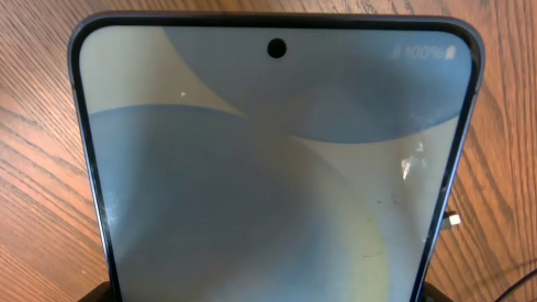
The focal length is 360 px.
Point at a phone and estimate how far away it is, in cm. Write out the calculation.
Position in the image: (272, 123)
Opposite edges: (93, 194), (447, 194)
Apparent size = 447 - 93 = 354 px
True size ~ 7.5 cm
Distance from the camera = focal length * true size / apparent size = 360 * 7.5 / 354 = 7.6 cm
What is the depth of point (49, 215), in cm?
29.3
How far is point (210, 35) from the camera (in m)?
0.065
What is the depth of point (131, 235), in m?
0.081
